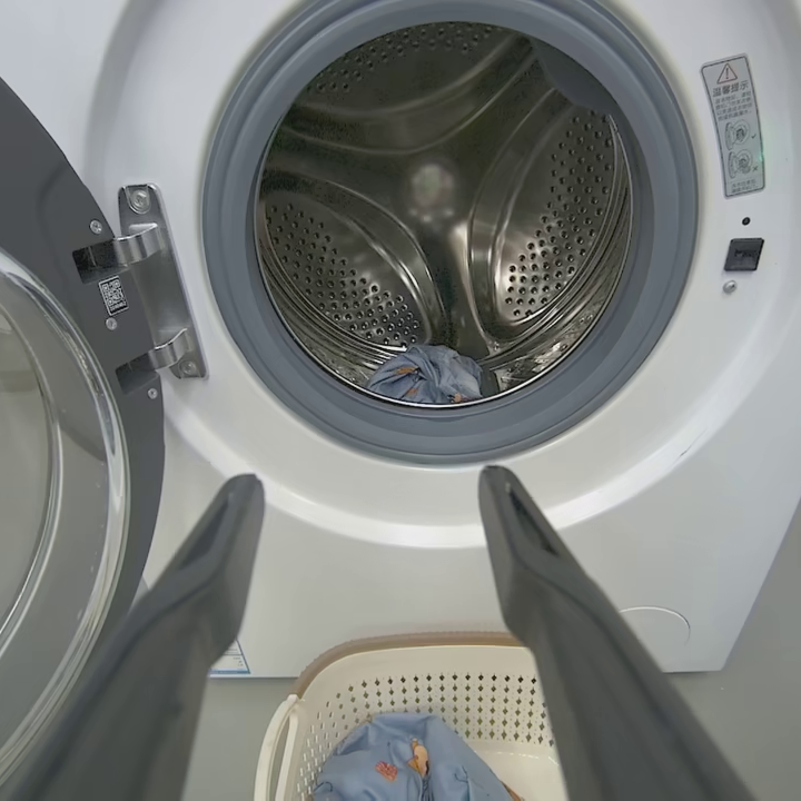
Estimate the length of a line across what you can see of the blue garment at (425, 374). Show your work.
Physical span ~ 10.7 cm
Edge pixels: (374, 374), (481, 374)
Apparent span = 481 - 374 = 107 px
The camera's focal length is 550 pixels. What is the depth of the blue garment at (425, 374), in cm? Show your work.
Distance from the camera = focal length * physical span / apparent span = 550 * 10.7 / 107 = 55.0 cm
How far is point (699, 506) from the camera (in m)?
0.42
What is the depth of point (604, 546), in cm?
44.1
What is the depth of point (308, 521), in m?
0.44
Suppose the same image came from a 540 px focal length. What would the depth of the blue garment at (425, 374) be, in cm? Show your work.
Distance from the camera = focal length * physical span / apparent span = 540 * 10.7 / 107 = 54.0 cm
